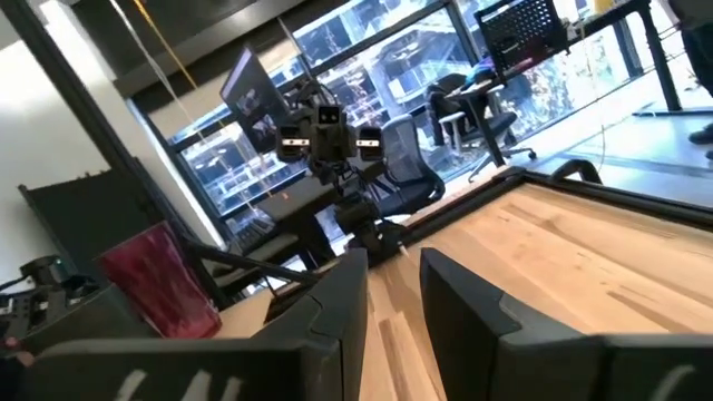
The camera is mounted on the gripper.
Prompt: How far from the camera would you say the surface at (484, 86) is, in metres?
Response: 2.449 m

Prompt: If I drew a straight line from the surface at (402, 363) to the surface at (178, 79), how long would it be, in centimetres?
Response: 377.0 cm

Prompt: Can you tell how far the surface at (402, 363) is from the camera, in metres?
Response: 0.470 m

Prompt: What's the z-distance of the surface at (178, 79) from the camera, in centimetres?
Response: 346.1 cm

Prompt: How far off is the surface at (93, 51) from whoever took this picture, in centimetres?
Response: 328.6 cm

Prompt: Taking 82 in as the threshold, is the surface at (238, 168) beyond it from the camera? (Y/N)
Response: Y

